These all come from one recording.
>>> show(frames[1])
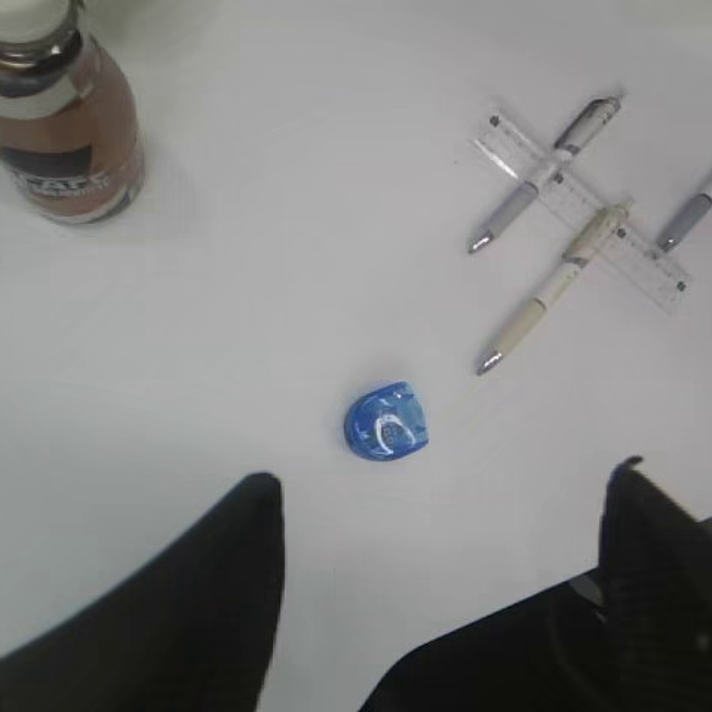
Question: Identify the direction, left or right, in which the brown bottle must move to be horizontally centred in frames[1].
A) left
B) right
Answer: B

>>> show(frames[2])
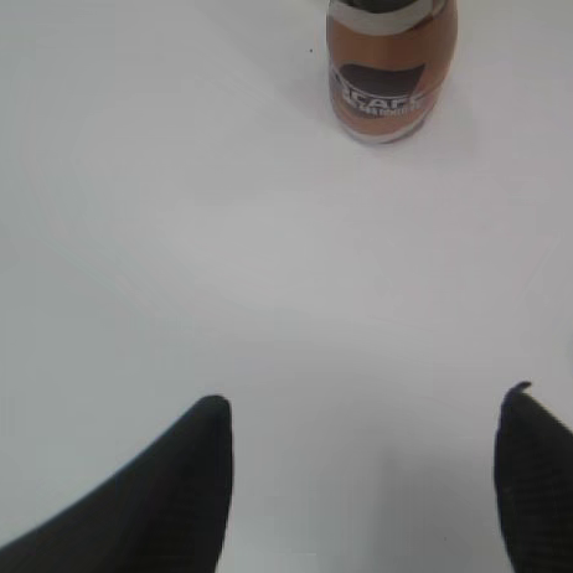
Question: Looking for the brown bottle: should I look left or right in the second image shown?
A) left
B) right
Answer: B

